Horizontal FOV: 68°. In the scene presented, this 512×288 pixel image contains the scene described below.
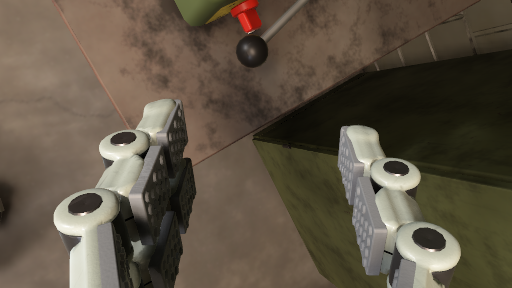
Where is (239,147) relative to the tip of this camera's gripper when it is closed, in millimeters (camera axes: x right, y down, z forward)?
(-57, 6, 1097)

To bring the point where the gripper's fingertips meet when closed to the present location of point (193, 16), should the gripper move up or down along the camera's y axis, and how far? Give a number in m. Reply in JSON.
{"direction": "up", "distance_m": 0.123}

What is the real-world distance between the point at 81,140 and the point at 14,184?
204 mm

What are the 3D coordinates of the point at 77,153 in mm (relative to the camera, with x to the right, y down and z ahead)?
(-504, 27, 1078)

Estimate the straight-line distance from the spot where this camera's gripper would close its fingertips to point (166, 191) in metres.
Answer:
0.043

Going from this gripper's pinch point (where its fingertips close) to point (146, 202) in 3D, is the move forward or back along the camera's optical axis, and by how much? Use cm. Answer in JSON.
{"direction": "back", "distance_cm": 4.8}

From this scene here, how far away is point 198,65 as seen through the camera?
39.9 cm

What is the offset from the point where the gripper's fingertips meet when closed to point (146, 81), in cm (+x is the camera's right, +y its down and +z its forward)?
(-11.3, -6.8, 23.7)

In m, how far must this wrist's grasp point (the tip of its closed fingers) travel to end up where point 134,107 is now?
0.269

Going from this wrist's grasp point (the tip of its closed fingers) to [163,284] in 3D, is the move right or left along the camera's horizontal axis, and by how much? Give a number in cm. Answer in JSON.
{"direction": "left", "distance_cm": 3.0}

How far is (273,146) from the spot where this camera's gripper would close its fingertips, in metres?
0.920

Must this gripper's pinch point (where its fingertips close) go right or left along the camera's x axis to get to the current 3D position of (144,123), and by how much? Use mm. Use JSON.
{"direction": "left", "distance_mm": 40}

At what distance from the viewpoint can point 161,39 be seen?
385 millimetres

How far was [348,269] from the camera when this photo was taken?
104.5 cm

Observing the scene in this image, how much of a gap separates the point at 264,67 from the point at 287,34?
0.047 meters

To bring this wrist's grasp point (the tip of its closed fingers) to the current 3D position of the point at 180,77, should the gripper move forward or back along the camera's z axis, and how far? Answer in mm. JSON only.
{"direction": "forward", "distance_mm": 248}

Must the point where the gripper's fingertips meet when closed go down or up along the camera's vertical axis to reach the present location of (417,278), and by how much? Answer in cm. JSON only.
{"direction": "down", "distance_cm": 2.5}

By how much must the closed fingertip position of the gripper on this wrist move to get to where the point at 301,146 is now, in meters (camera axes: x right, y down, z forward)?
(0.106, 0.001, 0.767)

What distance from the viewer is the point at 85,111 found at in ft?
3.534

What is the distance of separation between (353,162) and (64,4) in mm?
337
